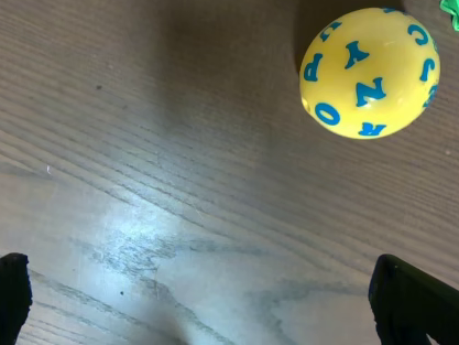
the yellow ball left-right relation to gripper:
right
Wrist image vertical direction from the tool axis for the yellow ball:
up
